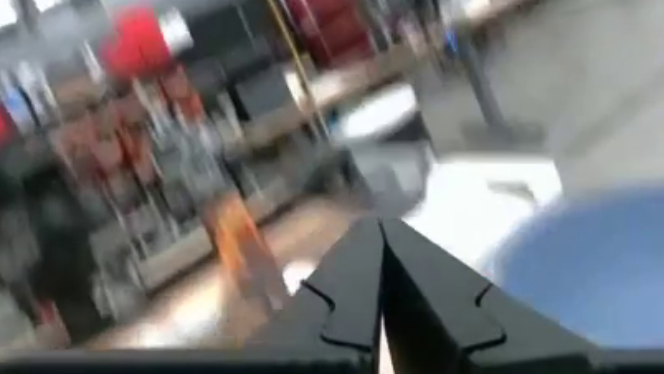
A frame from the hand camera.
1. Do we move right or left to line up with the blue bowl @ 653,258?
From what I can see, right.
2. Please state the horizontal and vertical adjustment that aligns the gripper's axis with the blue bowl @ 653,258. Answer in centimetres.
It's 19.8 cm to the right and 12.9 cm down in the gripper's frame.
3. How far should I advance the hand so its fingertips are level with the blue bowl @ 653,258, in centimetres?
It's 19.5 cm.
